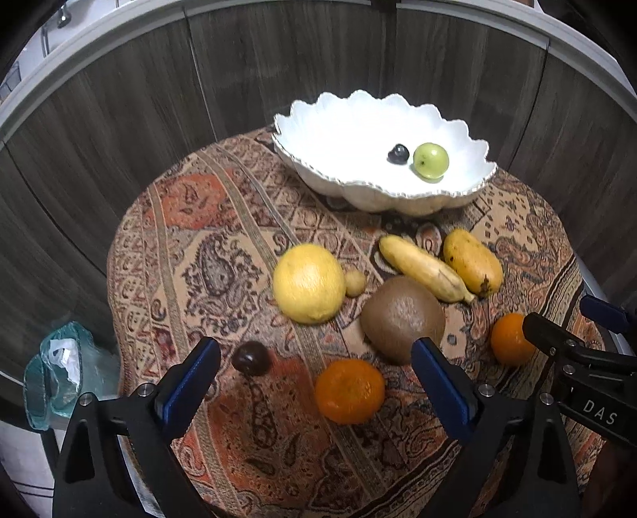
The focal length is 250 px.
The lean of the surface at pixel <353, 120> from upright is 50°.
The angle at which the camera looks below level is 54°.
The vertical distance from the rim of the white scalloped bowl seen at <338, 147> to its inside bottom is 61 millimetres.
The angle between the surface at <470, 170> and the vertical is 32°.
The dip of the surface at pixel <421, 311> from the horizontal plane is 14°.
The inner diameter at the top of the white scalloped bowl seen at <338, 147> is 270 millimetres.
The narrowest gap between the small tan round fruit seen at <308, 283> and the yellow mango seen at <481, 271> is 104 millimetres.
